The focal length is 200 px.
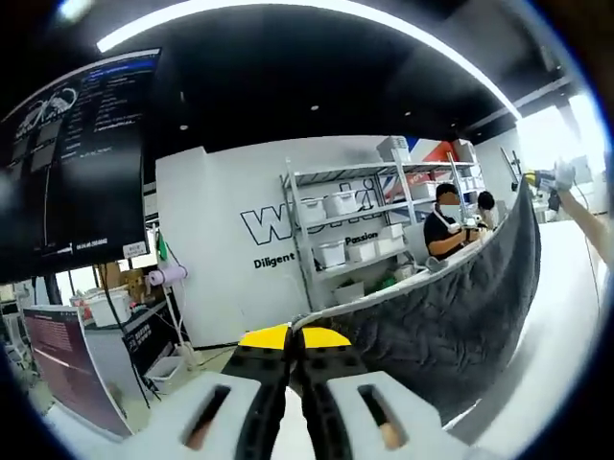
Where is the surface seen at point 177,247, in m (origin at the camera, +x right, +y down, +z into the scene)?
(-1.530, 0.197, 2.168)

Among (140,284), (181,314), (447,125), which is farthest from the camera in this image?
(447,125)

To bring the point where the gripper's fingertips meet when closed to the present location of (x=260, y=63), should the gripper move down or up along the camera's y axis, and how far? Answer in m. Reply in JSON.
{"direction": "up", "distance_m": 1.637}

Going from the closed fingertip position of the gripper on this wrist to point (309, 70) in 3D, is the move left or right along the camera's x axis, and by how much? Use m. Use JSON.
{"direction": "right", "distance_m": 0.093}

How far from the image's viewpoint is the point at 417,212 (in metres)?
2.989

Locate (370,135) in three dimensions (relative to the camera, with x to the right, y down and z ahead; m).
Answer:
(1.268, -1.742, 3.217)

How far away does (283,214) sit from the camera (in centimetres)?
267.4

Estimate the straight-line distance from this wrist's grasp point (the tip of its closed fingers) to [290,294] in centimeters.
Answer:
258.8

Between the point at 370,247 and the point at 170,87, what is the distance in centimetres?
282.8

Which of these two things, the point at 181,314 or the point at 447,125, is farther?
the point at 447,125

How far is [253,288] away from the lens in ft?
8.132

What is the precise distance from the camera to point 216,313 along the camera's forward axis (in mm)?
2249

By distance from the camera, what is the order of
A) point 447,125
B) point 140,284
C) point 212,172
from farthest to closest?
1. point 447,125
2. point 212,172
3. point 140,284

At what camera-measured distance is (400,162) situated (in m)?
2.390

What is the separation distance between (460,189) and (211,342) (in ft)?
15.324

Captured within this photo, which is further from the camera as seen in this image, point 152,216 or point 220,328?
point 152,216

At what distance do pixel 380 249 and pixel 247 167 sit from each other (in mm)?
2040

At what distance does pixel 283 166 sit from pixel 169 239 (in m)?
1.827

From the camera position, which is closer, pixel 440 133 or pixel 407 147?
pixel 407 147

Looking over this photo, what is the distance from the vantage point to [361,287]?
247.5 cm

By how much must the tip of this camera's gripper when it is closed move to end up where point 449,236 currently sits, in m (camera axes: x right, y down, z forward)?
(1.178, -0.015, 1.160)

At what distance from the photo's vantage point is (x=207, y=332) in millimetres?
2180

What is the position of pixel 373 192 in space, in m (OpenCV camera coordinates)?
(1.157, -0.629, 3.029)

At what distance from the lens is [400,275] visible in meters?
2.474

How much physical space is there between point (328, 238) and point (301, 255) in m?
0.459

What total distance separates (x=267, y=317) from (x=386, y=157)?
2883mm

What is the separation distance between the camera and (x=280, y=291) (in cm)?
256.4
